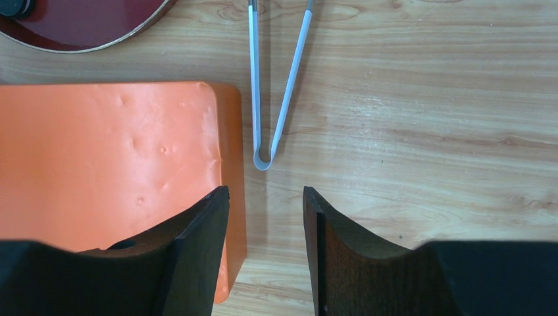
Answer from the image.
Q1. Camera distance of pixel (x=270, y=301)? A rough figure will do.
A1. About 33 cm

Q2. Checking: how far is pixel (x=537, y=116) from my camera right now? A rough figure will do.
A2. About 25 cm

Q3. depth from camera for pixel (x=531, y=17)
A rough figure will do.
A3. About 23 cm

Q4. Could you figure out which of pixel (x=226, y=92) and pixel (x=197, y=226) is farther away?
A4. Pixel (x=226, y=92)

Q5. Can you tell how far pixel (x=248, y=72) is from the camera? A rough figure will do.
A5. About 28 cm

